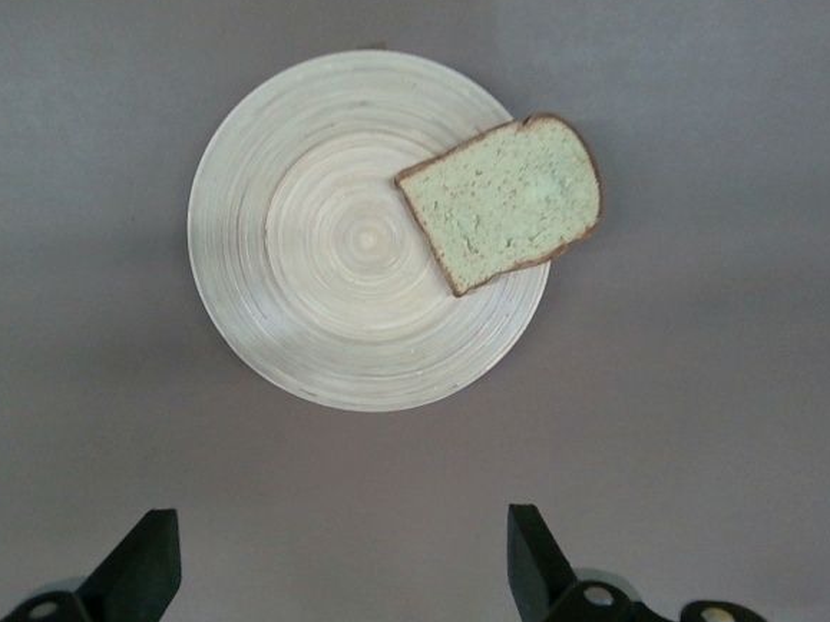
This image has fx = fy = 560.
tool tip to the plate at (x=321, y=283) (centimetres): 34.4
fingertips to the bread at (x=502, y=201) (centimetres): 32.4
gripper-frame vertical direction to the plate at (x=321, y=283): up
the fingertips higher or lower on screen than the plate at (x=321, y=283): lower
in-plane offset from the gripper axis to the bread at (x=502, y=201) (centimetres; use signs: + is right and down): 10.4, -12.1
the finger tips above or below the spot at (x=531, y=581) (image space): above
